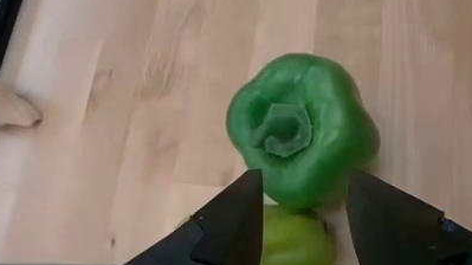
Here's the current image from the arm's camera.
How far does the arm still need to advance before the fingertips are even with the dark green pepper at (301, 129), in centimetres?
7.6 centimetres

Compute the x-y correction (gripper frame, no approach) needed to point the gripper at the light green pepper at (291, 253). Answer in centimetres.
right 0.1 centimetres / down 7.9 centimetres

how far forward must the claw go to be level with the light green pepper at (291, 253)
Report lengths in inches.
2.9 inches

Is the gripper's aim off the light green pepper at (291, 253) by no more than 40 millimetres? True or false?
false

